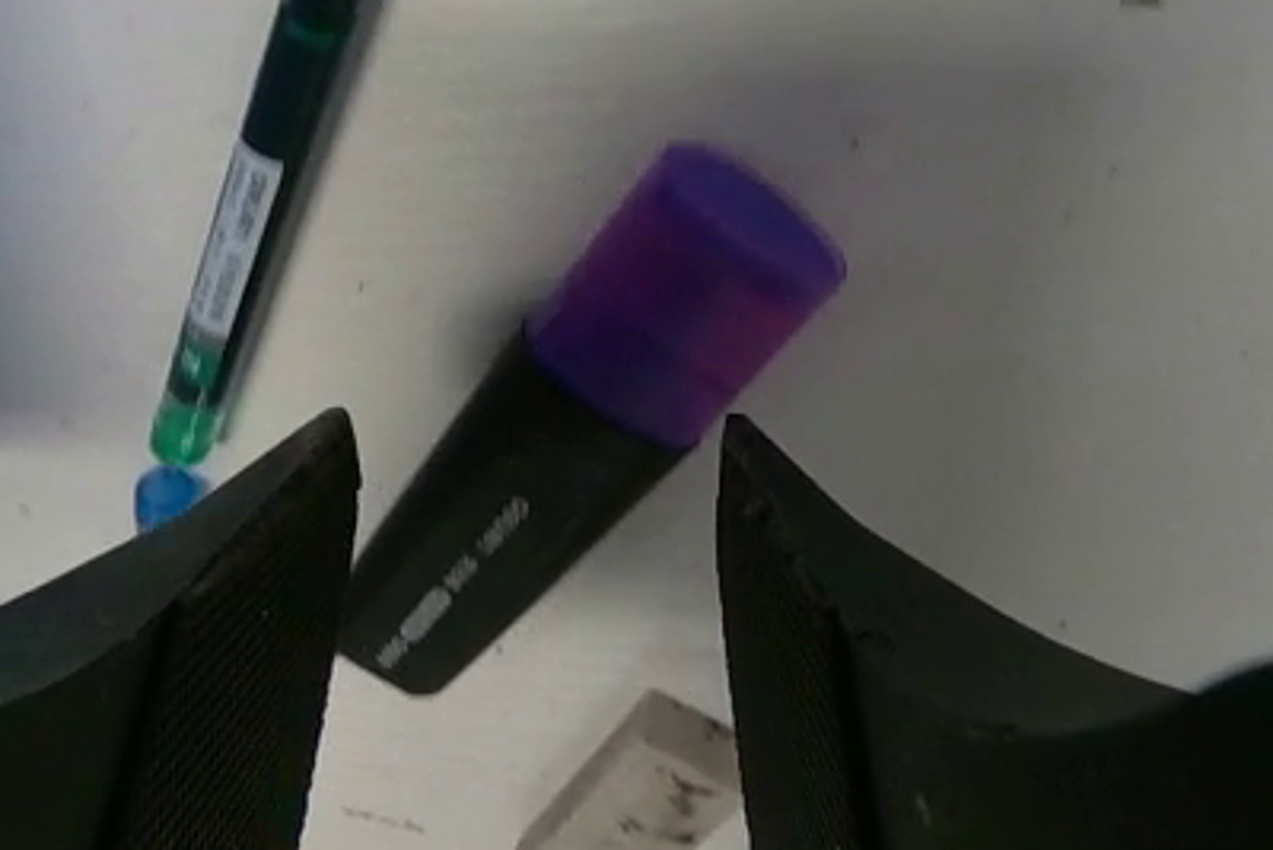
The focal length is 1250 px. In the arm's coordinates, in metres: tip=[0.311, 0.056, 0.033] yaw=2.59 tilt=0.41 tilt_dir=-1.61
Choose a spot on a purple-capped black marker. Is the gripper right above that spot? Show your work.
Purple-capped black marker: at (650, 304)
Where the gripper would land: (550, 404)
Error right in the picture ≈ 0.013 m
Error up in the picture ≈ 0.016 m
Picture right, in the arm's axes = (cos(yaw), sin(yaw)) = (cos(2.59), sin(2.59)) = (-0.852, 0.524)
Picture up, in the arm's axes = (-sin(yaw), cos(yaw)) = (-0.524, -0.852)
Move = error right * picture right + error up * picture up = 0.013 * (-0.852, 0.524) + 0.016 * (-0.524, -0.852) = (-0.019, -0.007) m
Goal = tip + move = (0.311, 0.056) + (-0.019, -0.007) = (0.292, 0.049) m
Distance to move = sqrt((-0.019)^2 + (-0.007)^2) = 0.02025 m
Lined up (within 0.02 m)? 0.02025 >= 0.02, so no
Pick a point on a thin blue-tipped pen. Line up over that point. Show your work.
Thin blue-tipped pen: at (300, 65)
Where the gripper would land: (550, 404)
Error right in the picture ≈ -0.032 m
Error up in the picture ≈ 0.039 m
Picture right, in the arm's axes = (cos(yaw), sin(yaw)) = (cos(2.59), sin(2.59)) = (-0.852, 0.524)
Picture up, in the arm's axes = (-sin(yaw), cos(yaw)) = (-0.524, -0.852)
Move = error right * picture right + error up * picture up = -0.032 * (-0.852, 0.524) + 0.039 * (-0.524, -0.852) = (0.007, -0.050) m
Goal = tip + move = (0.311, 0.056) + (0.007, -0.050) = (0.318, 0.006) m
Distance to move = sqrt(0.007^2 + (-0.050)^2) = 0.050 m
Lined up before the move (within 0.02 m)? 0.050 >= 0.02, so no
